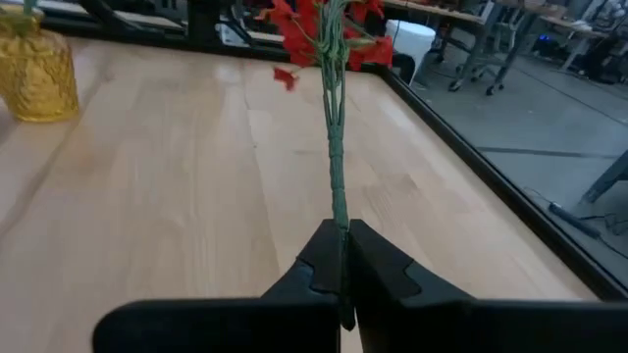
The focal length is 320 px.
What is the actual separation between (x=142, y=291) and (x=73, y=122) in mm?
238

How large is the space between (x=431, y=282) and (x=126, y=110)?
41.6 centimetres

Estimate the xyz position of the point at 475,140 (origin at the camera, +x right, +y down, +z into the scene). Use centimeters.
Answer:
(131.2, -30.7, 259.2)

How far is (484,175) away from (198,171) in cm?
36.1

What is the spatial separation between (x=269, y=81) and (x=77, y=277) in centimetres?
40.6

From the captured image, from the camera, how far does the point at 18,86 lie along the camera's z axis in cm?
30.3

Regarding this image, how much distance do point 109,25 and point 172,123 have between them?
304 millimetres

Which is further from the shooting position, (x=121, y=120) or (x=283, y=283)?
(x=121, y=120)

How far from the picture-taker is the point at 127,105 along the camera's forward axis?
1.269 ft

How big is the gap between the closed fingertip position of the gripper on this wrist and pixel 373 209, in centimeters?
22.9

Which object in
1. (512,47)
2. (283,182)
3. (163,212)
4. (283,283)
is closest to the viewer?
(283,283)

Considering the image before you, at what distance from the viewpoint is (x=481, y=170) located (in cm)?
43.1

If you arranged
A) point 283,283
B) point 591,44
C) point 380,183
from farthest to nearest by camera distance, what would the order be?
point 591,44, point 380,183, point 283,283

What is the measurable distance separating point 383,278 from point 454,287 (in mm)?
14

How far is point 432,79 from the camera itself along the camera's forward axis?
11.888 ft

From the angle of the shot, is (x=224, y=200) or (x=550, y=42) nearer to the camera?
(x=224, y=200)

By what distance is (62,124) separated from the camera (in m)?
0.334

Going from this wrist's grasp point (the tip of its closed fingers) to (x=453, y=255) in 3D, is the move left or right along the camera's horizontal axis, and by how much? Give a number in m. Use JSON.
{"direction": "right", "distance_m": 0.122}

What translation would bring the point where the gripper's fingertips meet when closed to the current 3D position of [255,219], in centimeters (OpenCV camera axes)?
(-6.5, 1.9, 17.7)

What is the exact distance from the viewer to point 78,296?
0.202 metres

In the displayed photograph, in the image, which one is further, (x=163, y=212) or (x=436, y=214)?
(x=436, y=214)

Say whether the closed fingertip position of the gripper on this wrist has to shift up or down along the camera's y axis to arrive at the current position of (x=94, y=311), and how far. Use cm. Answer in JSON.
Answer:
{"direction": "down", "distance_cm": 6.5}

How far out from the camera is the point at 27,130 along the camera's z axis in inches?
12.37

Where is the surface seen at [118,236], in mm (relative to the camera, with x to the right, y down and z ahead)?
(-152, 45, 242)

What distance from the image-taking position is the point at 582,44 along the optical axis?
4.768 m

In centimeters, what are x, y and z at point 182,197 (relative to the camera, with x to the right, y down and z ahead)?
(-12.2, 1.8, 28.8)

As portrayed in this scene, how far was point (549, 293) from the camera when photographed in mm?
291
